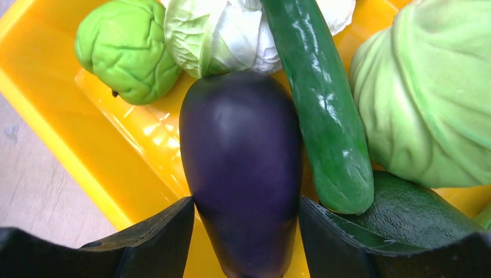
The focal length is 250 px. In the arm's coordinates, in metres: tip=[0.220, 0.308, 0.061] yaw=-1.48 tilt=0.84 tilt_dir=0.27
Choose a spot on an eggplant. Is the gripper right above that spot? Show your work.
Eggplant: at (240, 157)
Spot straight below the gripper: (245, 204)
Gap right in the picture ≈ 0.002 m
Gap up in the picture ≈ 0.027 m
Picture right, in the arm's axes = (cos(yaw), sin(yaw)) = (cos(-1.48), sin(-1.48)) = (0.091, -0.996)
Picture up, in the arm's axes = (-sin(yaw), cos(yaw)) = (0.996, 0.091)
Move = gap right · picture right + gap up · picture up = 0.002 · (0.091, -0.996) + 0.027 · (0.996, 0.091) = (0.027, 0.000) m
Target = tip + move = (0.220, 0.308) + (0.027, 0.000) = (0.247, 0.308) m
Length of the move = √(0.027² + 0.000²) = 0.027 m
Lined up (within 0.02 m)? 0.027 ≥ 0.02, so no
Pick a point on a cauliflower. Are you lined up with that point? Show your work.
Cauliflower: at (231, 35)
Spot straight below the gripper: (245, 204)
Gap right in the picture ≈ -0.002 m
Gap up in the picture ≈ 0.089 m
Picture right, in the arm's axes = (cos(yaw), sin(yaw)) = (cos(-1.48), sin(-1.48)) = (0.091, -0.996)
Picture up, in the arm's axes = (-sin(yaw), cos(yaw)) = (0.996, 0.091)
Move = gap right · picture right + gap up · picture up = -0.002 · (0.091, -0.996) + 0.089 · (0.996, 0.091) = (0.088, 0.010) m
Target = tip + move = (0.220, 0.308) + (0.088, 0.010) = (0.308, 0.318) m
Length of the move = √(0.088² + 0.010²) = 0.089 m
Lined up (within 0.02 m)? 0.089 ≥ 0.02, so no
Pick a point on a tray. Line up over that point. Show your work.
Tray: at (63, 133)
Spot straight below the gripper: (245, 204)
Gap right in the picture ≈ -0.117 m
Gap up in the picture ≈ 0.043 m
Picture right, in the arm's axes = (cos(yaw), sin(yaw)) = (cos(-1.48), sin(-1.48)) = (0.091, -0.996)
Picture up, in the arm's axes = (-sin(yaw), cos(yaw)) = (0.996, 0.091)
Move = gap right · picture right + gap up · picture up = -0.117 · (0.091, -0.996) + 0.043 · (0.996, 0.091) = (0.032, 0.120) m
Target = tip + move = (0.220, 0.308) + (0.032, 0.120) = (0.252, 0.428) m
Length of the move = √(0.032² + 0.120²) = 0.124 m
Already lined up (within 0.02 m)? 0.124 ≥ 0.02, so no
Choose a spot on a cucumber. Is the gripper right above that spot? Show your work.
Cucumber: at (321, 98)
Spot straight below the gripper: (245, 204)
Gap right in the picture ≈ 0.041 m
Gap up in the picture ≈ 0.054 m
Picture right, in the arm's axes = (cos(yaw), sin(yaw)) = (cos(-1.48), sin(-1.48)) = (0.091, -0.996)
Picture up, in the arm's axes = (-sin(yaw), cos(yaw)) = (0.996, 0.091)
Move = gap right · picture right + gap up · picture up = 0.041 · (0.091, -0.996) + 0.054 · (0.996, 0.091) = (0.058, -0.036) m
Target = tip + move = (0.220, 0.308) + (0.058, -0.036) = (0.278, 0.272) m
Length of the move = √(0.058² + (-0.036)²) = 0.068 m
Lined up (within 0.02 m)? 0.068 ≥ 0.02, so no
